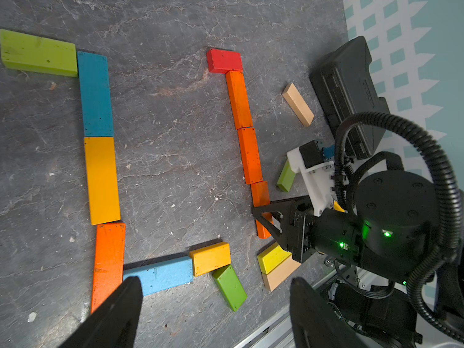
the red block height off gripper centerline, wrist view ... 8.9 cm up
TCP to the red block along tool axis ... 31.2 cm
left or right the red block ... Right
